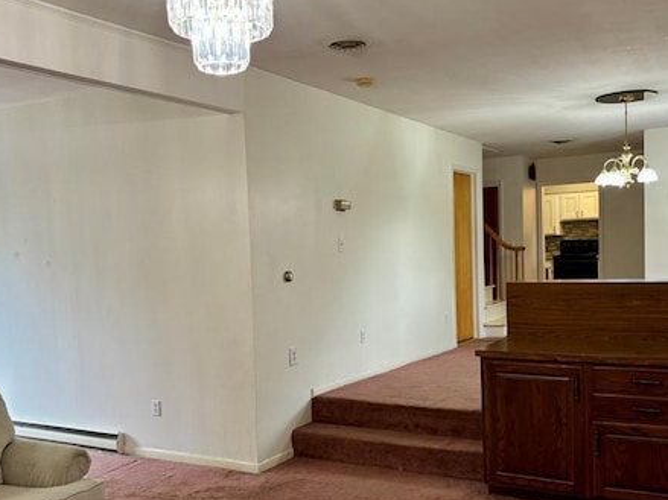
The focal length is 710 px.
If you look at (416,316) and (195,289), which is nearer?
(195,289)

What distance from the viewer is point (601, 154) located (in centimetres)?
992

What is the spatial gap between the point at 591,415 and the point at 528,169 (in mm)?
6988

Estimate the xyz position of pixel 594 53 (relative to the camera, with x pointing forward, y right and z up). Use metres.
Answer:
(4.57, 1.67, 1.25)

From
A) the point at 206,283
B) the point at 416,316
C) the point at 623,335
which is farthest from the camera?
the point at 416,316

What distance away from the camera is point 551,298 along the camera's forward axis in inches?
166

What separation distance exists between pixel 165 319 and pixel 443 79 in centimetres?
264

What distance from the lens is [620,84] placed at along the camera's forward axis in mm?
5446

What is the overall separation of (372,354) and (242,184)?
2149 mm

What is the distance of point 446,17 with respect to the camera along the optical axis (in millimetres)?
3772

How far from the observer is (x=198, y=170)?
488 cm

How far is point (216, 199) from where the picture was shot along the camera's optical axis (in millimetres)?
4811

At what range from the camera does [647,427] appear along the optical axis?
3.65 meters

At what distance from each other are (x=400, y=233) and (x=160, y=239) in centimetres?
244

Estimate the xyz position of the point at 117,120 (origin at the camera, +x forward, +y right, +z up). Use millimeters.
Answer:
(5240, -1574, 938)

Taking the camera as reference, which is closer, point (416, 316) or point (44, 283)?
point (44, 283)

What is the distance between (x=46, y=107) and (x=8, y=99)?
0.94 feet

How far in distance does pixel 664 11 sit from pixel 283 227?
2.68 meters

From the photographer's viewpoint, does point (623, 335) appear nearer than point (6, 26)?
No

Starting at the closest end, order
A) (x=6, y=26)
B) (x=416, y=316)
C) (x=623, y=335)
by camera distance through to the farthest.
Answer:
(x=6, y=26), (x=623, y=335), (x=416, y=316)

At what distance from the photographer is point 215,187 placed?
4812 mm

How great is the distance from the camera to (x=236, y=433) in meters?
4.77

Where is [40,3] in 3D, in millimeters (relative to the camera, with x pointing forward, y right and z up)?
(3405, -1376, 1152)
